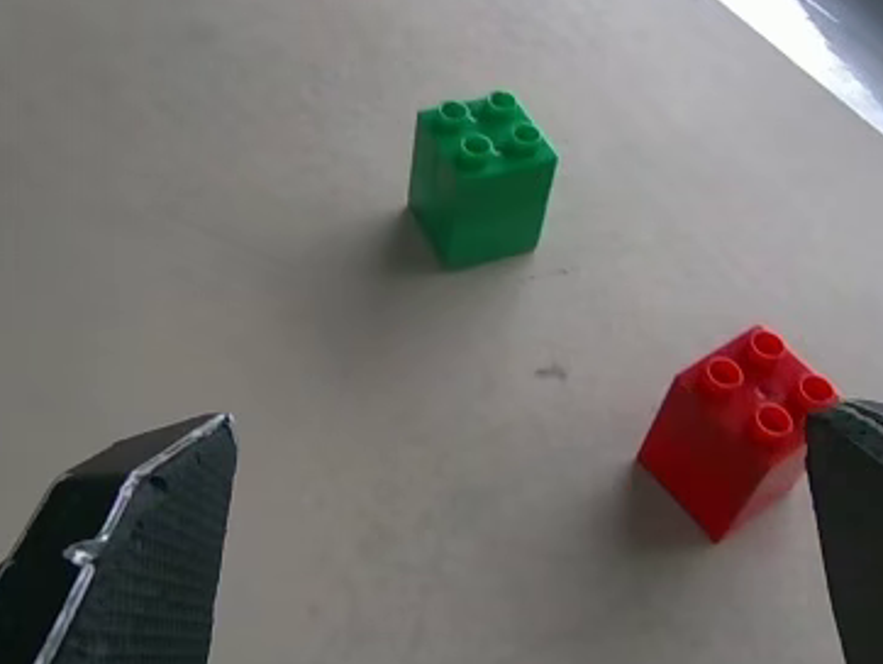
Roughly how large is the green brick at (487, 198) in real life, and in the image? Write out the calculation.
Actual size ≈ 4.4 cm
Edge pixels: (464, 102), (501, 257)
Size in the image = sqrt((501 - 464)^2 + (257 - 102)^2) = 159 px
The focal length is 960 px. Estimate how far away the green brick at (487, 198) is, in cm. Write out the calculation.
Distance from the camera = focal length * actual size / size in the image = 960 * 4.4 / 159 = 26.6 cm
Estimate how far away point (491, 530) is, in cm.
22.4
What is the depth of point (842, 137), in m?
0.328
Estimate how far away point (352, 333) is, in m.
0.256
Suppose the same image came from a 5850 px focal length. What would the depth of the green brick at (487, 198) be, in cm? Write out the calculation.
Distance from the camera = focal length * actual size / size in the image = 5850 * 4.4 / 159 = 161.9 cm
